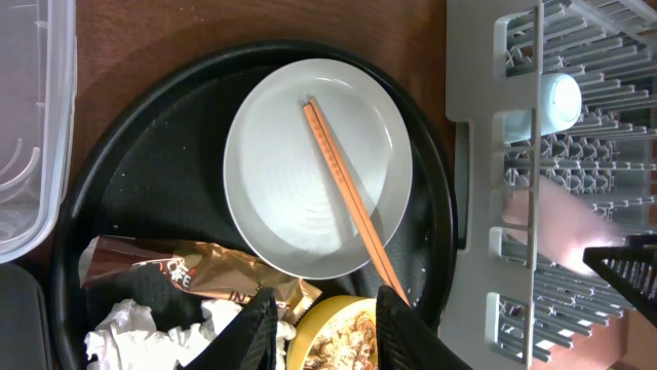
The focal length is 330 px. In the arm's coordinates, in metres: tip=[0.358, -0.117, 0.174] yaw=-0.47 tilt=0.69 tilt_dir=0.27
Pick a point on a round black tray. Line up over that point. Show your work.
Round black tray: at (147, 194)
Going straight down, the gripper lands at: (202, 226)
Error right in the picture ≈ -0.037 m
Error up in the picture ≈ 0.024 m
Picture right, in the arm's axes = (cos(yaw), sin(yaw)) = (cos(-0.47), sin(-0.47)) = (0.892, -0.453)
Picture up, in the arm's axes = (-sin(yaw), cos(yaw)) = (0.453, 0.892)
Move = error right · picture right + error up · picture up = -0.037 · (0.892, -0.453) + 0.024 · (0.453, 0.892) = (-0.022, 0.038) m
Target = tip + move = (0.358, -0.117) + (-0.022, 0.038) = (0.336, -0.079) m
Distance to move = √((-0.022)² + 0.038²) = 0.044 m
Lined up already (within 0.02 m)? 0.044 ≥ 0.02, so no
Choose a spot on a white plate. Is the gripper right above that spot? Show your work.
White plate: at (285, 204)
Going straight down, the gripper lands at: (202, 226)
Error right in the picture ≈ 0.067 m
Error up in the picture ≈ 0.015 m
Picture right, in the arm's axes = (cos(yaw), sin(yaw)) = (cos(-0.47), sin(-0.47)) = (0.892, -0.453)
Picture up, in the arm's axes = (-sin(yaw), cos(yaw)) = (0.453, 0.892)
Move = error right · picture right + error up · picture up = 0.067 · (0.892, -0.453) + 0.015 · (0.453, 0.892) = (0.067, -0.017) m
Target = tip + move = (0.358, -0.117) + (0.067, -0.017) = (0.425, -0.134) m
Distance to move = √(0.067² + (-0.017)²) = 0.069 m
Lined up (within 0.02 m)? 0.069 ≥ 0.02, so no
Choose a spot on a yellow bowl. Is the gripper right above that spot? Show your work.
Yellow bowl: at (324, 311)
Going straight down, the gripper lands at: (202, 226)
Error right in the picture ≈ 0.091 m
Error up in the picture ≈ -0.073 m
Picture right, in the arm's axes = (cos(yaw), sin(yaw)) = (cos(-0.47), sin(-0.47)) = (0.892, -0.453)
Picture up, in the arm's axes = (-sin(yaw), cos(yaw)) = (0.453, 0.892)
Move = error right · picture right + error up · picture up = 0.091 · (0.892, -0.453) + (-0.073) · (0.453, 0.892) = (0.048, -0.106) m
Target = tip + move = (0.358, -0.117) + (0.048, -0.106) = (0.406, -0.223) m
Distance to move = √(0.048² + (-0.106)²) = 0.116 m
Lined up (within 0.02 m)? 0.116 ≥ 0.02, so no
